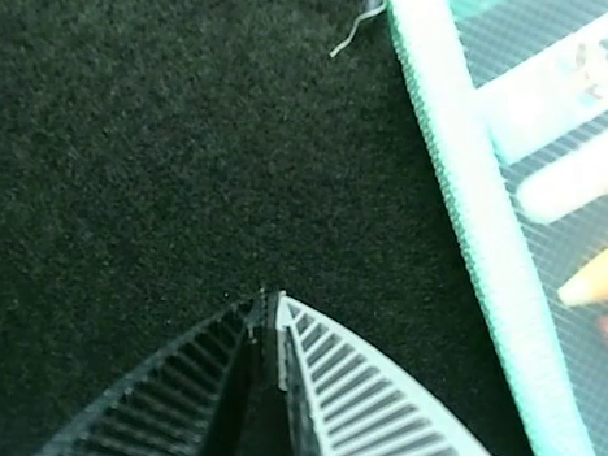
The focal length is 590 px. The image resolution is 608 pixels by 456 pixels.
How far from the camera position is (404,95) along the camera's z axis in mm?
128

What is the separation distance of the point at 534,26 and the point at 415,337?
7.0 cm

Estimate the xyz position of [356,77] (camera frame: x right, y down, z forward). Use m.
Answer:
(0.012, -0.033, 0.129)

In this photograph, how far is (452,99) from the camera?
0.108m

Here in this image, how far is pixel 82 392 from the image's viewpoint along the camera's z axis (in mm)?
141

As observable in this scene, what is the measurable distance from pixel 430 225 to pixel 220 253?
0.047m

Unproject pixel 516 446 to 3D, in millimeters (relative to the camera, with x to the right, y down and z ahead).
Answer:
(45, 46, 125)

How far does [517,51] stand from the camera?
123 mm

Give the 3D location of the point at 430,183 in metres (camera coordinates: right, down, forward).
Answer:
(0.027, -0.010, 0.127)

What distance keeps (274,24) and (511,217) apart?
0.067m

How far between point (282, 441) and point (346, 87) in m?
0.080

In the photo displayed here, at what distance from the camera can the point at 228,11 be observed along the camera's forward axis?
0.440 feet

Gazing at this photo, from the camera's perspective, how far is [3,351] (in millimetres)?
144

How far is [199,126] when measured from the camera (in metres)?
0.135

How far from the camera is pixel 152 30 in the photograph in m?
0.137

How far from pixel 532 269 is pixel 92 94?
104mm

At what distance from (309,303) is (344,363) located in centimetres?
2.6

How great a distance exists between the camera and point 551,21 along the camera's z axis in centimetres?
12.1
